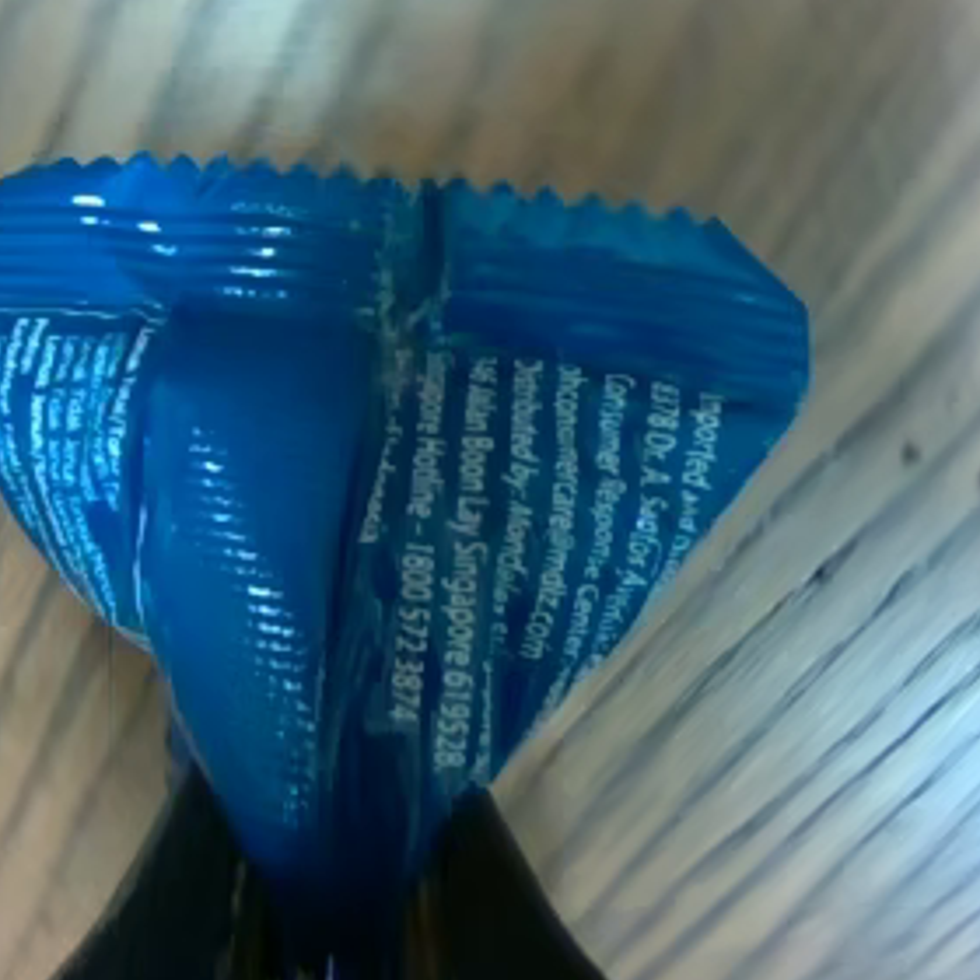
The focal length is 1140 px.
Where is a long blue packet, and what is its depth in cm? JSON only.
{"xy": [365, 414], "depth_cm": 7.8}
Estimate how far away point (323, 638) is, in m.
0.073
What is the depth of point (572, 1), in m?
0.126
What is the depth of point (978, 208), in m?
0.126
